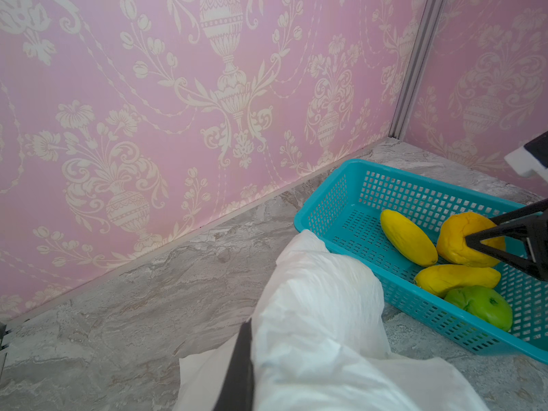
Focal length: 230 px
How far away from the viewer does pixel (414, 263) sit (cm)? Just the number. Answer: 48.1
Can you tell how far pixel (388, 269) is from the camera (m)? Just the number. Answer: 0.485
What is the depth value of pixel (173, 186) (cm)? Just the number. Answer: 51.1
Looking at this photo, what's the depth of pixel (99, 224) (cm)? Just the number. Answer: 45.4
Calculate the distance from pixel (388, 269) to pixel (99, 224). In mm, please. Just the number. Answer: 602
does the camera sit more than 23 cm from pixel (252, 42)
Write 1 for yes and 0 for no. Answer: 1
